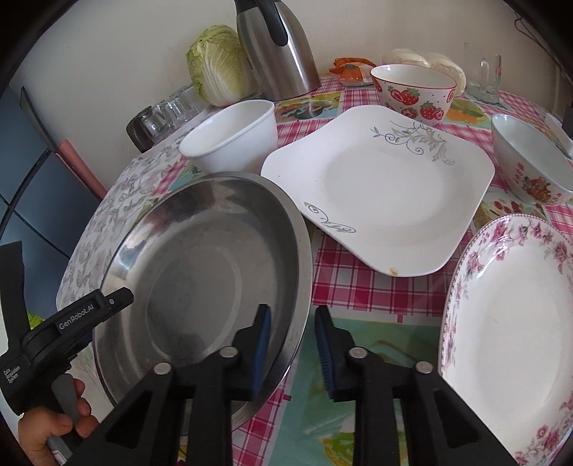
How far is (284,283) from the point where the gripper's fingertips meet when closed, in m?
0.03

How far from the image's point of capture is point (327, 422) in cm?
9.7

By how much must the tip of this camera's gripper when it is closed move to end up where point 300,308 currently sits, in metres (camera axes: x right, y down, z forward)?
(0.004, -0.009, -0.022)

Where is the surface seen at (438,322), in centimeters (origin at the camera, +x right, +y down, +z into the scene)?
(9.1, 4.3, 10.9)

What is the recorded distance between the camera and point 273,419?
4.16 inches

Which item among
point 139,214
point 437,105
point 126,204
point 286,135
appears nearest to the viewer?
point 437,105

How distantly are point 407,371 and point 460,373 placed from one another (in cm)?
5.7

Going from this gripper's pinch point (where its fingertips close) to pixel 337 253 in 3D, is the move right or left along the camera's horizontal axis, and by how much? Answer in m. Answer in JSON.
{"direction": "right", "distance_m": 0.032}

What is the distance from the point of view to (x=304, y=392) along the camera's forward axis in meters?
0.11

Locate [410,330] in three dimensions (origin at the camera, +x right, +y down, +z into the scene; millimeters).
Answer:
(72, 47, 112)

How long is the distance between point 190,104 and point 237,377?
60.0cm

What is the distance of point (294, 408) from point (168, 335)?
12.2cm

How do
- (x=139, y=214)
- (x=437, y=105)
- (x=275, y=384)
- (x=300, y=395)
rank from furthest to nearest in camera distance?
(x=139, y=214) → (x=437, y=105) → (x=300, y=395) → (x=275, y=384)

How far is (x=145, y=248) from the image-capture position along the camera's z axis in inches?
8.42

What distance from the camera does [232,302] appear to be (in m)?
0.16

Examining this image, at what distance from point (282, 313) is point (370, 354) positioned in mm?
74

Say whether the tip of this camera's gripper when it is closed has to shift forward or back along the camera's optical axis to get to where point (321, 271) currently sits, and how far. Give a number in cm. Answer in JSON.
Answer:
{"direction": "forward", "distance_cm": 2.2}

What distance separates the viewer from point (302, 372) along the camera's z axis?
118mm

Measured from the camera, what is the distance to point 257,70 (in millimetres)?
312

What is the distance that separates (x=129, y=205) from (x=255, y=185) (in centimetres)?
31.7

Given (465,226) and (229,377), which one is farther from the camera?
(465,226)

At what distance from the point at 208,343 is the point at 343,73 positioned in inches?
17.17

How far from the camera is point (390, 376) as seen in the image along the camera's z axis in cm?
6.2

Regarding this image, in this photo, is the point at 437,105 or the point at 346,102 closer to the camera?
the point at 437,105

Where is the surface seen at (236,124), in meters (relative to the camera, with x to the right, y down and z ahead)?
(-0.070, -0.168, 0.247)

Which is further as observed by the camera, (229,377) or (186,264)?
(186,264)

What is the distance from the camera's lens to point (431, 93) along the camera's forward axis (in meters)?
0.15
